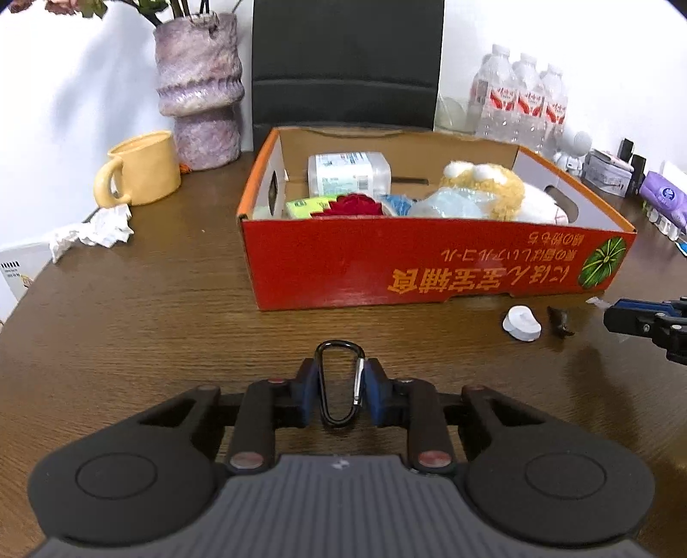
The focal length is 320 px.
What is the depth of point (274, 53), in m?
0.33
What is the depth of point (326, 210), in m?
0.23
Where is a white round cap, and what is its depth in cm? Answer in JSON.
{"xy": [521, 322], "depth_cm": 19.7}
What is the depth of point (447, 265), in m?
0.20
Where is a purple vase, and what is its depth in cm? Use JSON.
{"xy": [199, 81], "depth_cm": 33.0}
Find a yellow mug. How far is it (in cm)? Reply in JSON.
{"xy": [140, 173], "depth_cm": 32.0}
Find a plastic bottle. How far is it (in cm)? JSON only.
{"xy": [348, 173], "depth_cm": 30.3}
